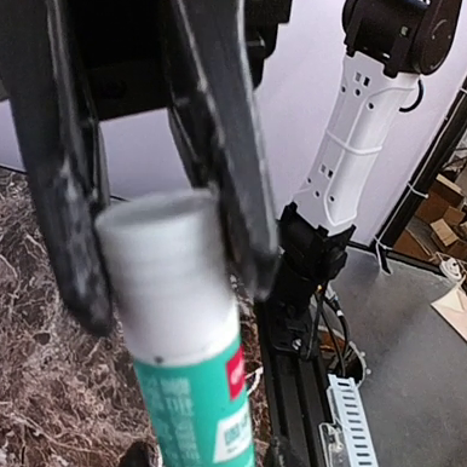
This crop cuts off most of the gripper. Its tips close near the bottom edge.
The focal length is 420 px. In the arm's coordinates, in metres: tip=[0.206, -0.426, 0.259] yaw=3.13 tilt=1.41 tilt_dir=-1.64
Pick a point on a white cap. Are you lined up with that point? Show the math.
White cap: at (156, 235)
Spot straight below the gripper: below the picture
Offset right in the picture: about -0.028 m
Offset up in the picture: about -0.003 m
Picture right, in the arm's axes = (cos(yaw), sin(yaw)) = (cos(3.13), sin(3.13)) = (-1.000, 0.012)
Picture up, in the arm's axes = (-sin(yaw), cos(yaw)) = (-0.012, -1.000)
Move = offset right * picture right + offset up * picture up = -0.028 * (-1.000, 0.012) + (-0.003) * (-0.012, -1.000) = (0.028, 0.003) m
Target = tip + move = (0.206, -0.426) + (0.028, 0.003) = (0.234, -0.423) m
Length of the move = sqrt(0.028^2 + 0.003^2) = 0.028 m
Lined up (within 0.02 m)? 0.028 >= 0.02, so no
